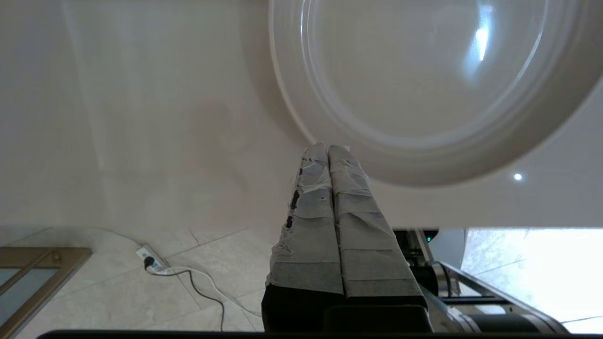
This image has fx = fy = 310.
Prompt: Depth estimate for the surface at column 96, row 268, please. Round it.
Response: Around 138 centimeters.

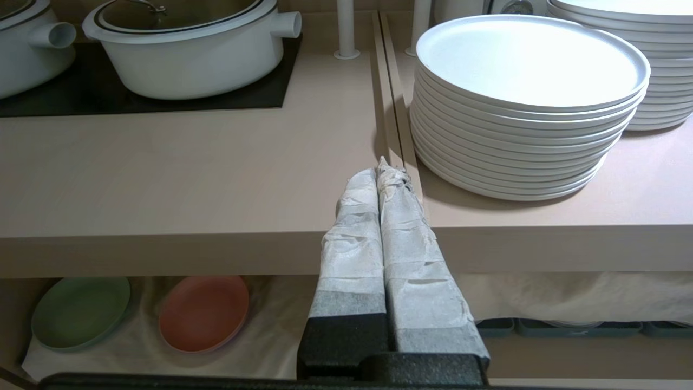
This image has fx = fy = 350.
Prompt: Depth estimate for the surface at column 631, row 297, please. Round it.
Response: Around 64 centimeters.

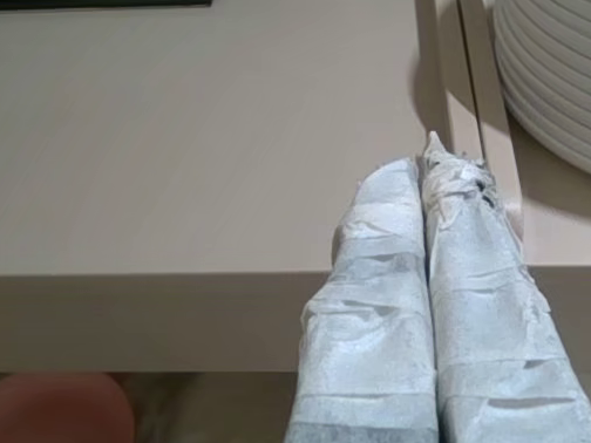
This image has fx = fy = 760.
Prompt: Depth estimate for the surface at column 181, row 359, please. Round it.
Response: Around 42 centimeters.

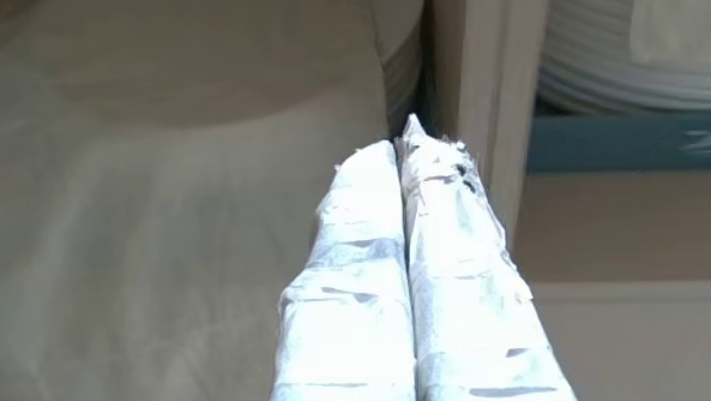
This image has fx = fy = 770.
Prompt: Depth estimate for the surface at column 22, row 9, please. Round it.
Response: Around 49 centimeters.

